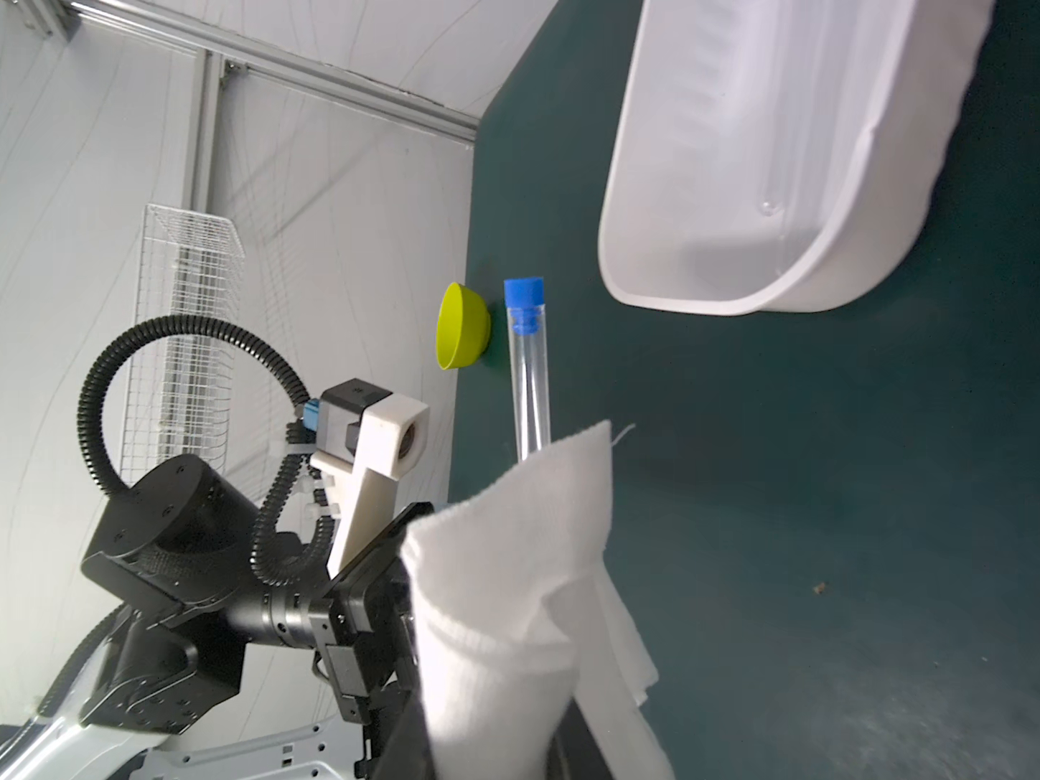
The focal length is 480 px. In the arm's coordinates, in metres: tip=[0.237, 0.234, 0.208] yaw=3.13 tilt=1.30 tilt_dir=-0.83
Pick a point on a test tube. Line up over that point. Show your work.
Test tube: pixel (521, 288)
Spot straight below the gripper: (1019, 654)
Offset right in the picture ≈ -0.038 m
Offset up in the picture ≈ 0.116 m
Picture right, in the arm's axes = (cos(yaw), sin(yaw)) = (cos(3.13), sin(3.13)) = (-1.000, 0.012)
Picture up, in the arm's axes = (-sin(yaw), cos(yaw)) = (-0.012, -1.000)
Move = offset right × picture right + offset up × picture up = -0.038 × (-1.000, 0.012) + 0.116 × (-0.012, -1.000) = (0.037, -0.116) m
Target = tip + move = (0.237, 0.234) + (0.037, -0.116) = (0.274, 0.118) m
Distance to move = √(0.037² + (-0.116)²) = 0.122 m
Lined up to begin with (within 0.02 m)? 0.122 ≥ 0.02, so no
